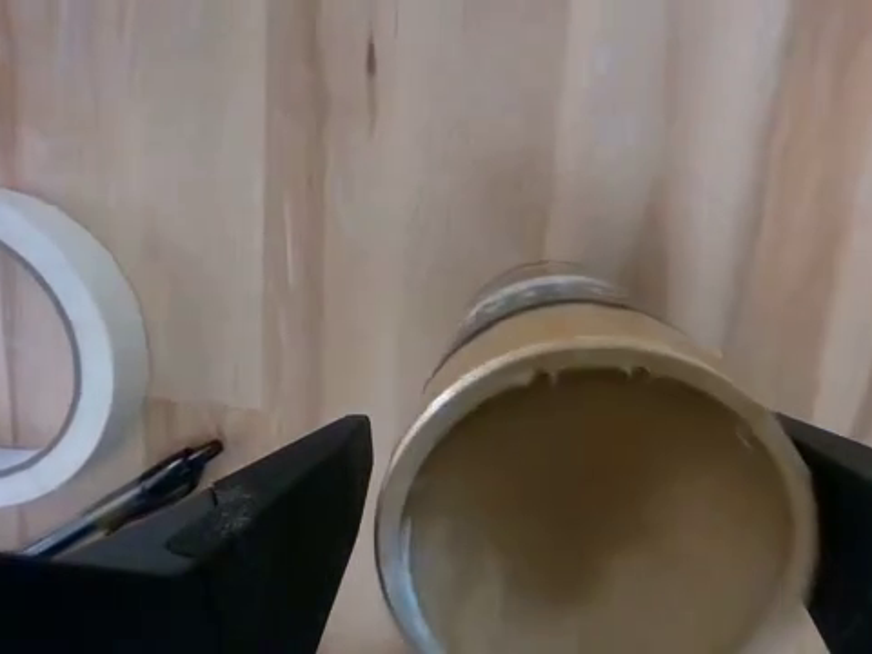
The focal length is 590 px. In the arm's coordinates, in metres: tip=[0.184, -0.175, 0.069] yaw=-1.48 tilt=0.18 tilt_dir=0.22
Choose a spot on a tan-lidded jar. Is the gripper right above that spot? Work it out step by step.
Tan-lidded jar: at (591, 475)
Where the gripper would land: (548, 434)
Offset right in the picture ≈ 0.004 m
Offset up in the picture ≈ 0.005 m, after correcting for the viewing angle (in raw pixels, the point is below the landing spot)
Picture right, in the arm's axes = (cos(yaw), sin(yaw)) = (cos(-1.48), sin(-1.48)) = (0.091, -0.996)
Picture up, in the arm's axes = (-sin(yaw), cos(yaw)) = (0.996, 0.091)
Move = offset right * picture right + offset up * picture up = 0.004 * (0.091, -0.996) + 0.005 * (0.996, 0.091) = (0.005, -0.004) m
Goal = tip + move = (0.184, -0.175) + (0.005, -0.004) = (0.189, -0.179) m
Distance to move = sqrt(0.005^2 + (-0.004)^2) = 0.006 m
Lined up (within 0.02 m)? 0.006 < 0.02, so yes
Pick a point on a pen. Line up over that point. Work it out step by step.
Pen: at (126, 500)
Where the gripper would land: (548, 434)
Offset right in the picture ≈ -0.136 m
Offset up in the picture ≈ -0.052 m
Picture right, in the arm's axes = (cos(yaw), sin(yaw)) = (cos(-1.48), sin(-1.48)) = (0.091, -0.996)
Picture up, in the arm's axes = (-sin(yaw), cos(yaw)) = (0.996, 0.091)
Move = offset right * picture right + offset up * picture up = -0.136 * (0.091, -0.996) + (-0.052) * (0.996, 0.091) = (-0.064, 0.131) m
Goal = tip + move = (0.184, -0.175) + (-0.064, 0.131) = (0.120, -0.044) m
Distance to move = sqrt((-0.064)^2 + 0.131^2) = 0.146 m
Already lined up (within 0.02 m)? 0.146 >= 0.02, so no
